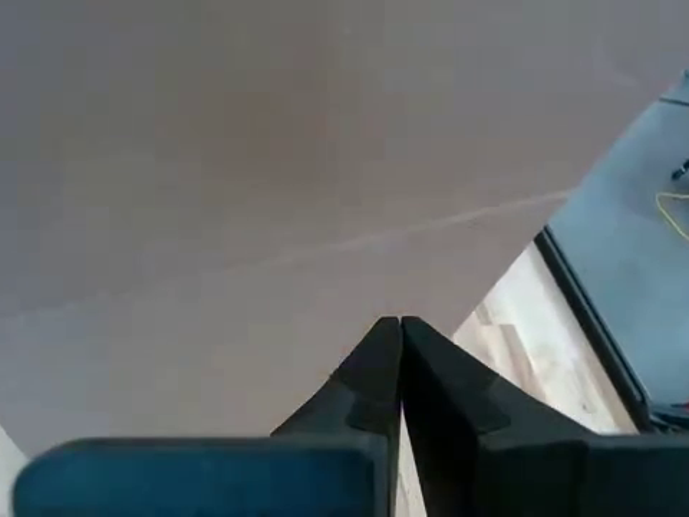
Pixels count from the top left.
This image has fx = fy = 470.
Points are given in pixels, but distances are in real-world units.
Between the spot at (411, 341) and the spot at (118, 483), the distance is 0.061 m.
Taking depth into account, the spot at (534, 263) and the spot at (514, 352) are 0.167 m apart.
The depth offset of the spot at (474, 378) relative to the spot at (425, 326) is -0.025 m.
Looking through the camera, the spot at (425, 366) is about 0.079 m away.
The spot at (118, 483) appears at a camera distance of 0.034 m.
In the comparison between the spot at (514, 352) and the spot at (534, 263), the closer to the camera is the spot at (514, 352).
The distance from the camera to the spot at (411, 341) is 0.088 m.
